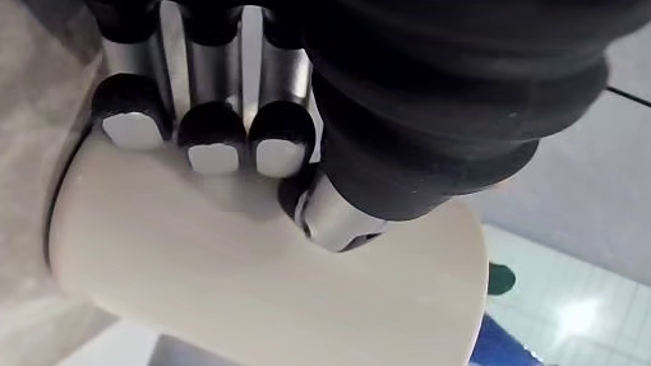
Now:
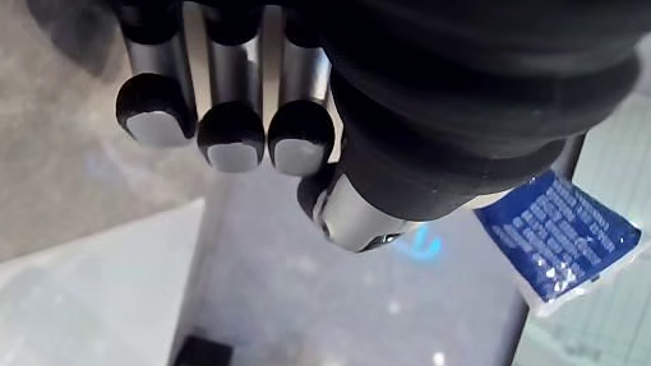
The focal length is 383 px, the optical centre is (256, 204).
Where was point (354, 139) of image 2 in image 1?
on the gripper
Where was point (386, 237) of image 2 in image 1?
on the gripper
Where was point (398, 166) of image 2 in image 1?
on the gripper
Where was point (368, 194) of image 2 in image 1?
on the gripper
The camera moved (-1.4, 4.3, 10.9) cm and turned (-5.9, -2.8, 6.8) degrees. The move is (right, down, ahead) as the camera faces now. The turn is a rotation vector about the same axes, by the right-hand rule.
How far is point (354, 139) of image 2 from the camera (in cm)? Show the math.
Same point in image 1: it moves with the camera, so can't triangulate
Estimated depth ≈ 7.3 cm
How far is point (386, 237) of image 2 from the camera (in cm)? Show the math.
Same point in image 1: it moves with the camera, so can't triangulate
Estimated depth ≈ 9.8 cm
